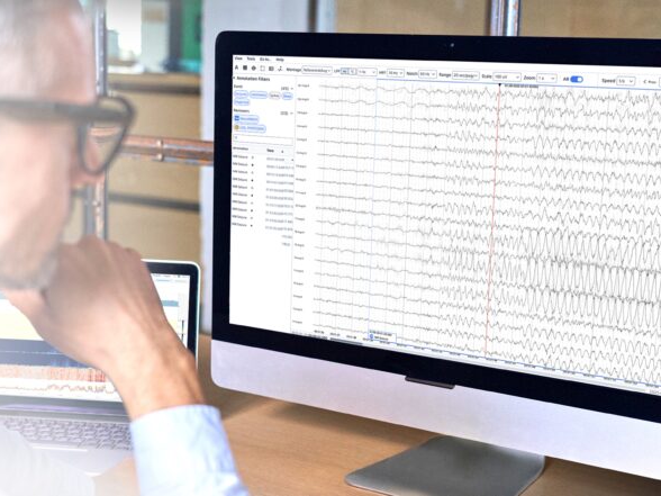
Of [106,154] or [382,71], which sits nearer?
[106,154]

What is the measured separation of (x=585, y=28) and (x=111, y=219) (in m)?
1.43

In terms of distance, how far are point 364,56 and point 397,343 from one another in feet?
0.78

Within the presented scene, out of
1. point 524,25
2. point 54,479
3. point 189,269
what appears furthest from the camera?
point 524,25

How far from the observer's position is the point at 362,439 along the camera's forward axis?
3.03ft

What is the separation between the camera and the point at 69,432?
1.56 feet

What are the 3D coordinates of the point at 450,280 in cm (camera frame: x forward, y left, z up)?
(80, -10, -3)

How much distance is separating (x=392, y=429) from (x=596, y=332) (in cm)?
27

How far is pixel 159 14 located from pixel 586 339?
1.59 feet

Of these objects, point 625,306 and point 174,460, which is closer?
point 174,460

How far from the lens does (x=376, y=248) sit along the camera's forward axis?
2.72ft

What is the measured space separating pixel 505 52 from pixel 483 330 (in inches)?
8.6

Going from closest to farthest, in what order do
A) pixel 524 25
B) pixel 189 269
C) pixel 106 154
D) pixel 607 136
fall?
pixel 106 154 < pixel 607 136 < pixel 189 269 < pixel 524 25

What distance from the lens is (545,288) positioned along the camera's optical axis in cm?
76

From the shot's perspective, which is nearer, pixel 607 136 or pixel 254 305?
pixel 607 136

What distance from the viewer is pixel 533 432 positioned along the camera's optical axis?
0.79 meters

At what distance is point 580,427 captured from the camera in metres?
0.77

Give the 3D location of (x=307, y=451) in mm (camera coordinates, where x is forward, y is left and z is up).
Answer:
(889, 21, -182)

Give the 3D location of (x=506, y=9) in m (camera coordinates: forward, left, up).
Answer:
(1.08, -0.19, 0.26)

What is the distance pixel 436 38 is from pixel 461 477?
36 centimetres

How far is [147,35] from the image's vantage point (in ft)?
1.19

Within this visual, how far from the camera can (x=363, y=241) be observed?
0.83 metres

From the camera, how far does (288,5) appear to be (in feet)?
4.93
